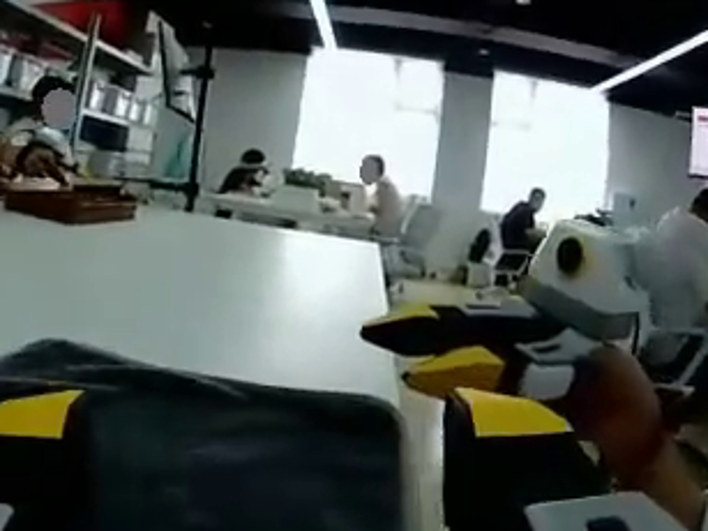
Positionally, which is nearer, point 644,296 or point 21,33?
point 644,296

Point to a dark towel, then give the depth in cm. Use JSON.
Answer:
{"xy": [206, 495], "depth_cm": 25.6}

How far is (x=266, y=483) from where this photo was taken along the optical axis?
0.28 meters

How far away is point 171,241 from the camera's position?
1118mm

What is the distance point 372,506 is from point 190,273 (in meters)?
0.63

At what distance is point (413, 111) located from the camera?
570.6 cm

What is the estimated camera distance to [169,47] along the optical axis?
1807mm

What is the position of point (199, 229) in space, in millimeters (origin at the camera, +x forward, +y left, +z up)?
(1374, 449, 100)

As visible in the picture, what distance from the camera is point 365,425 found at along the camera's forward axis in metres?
0.38

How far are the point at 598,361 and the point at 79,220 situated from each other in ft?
3.80

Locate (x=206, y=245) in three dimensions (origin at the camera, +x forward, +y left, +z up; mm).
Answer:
(1146, 356, 44)

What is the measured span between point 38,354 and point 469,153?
6.00 metres

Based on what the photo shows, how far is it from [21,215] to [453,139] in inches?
216.64

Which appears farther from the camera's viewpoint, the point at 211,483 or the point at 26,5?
the point at 26,5

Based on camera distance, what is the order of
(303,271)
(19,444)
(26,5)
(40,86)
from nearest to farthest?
(19,444) < (303,271) < (40,86) < (26,5)

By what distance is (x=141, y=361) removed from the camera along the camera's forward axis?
0.41 m

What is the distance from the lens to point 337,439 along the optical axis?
1.169ft

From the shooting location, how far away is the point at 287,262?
1.12 metres
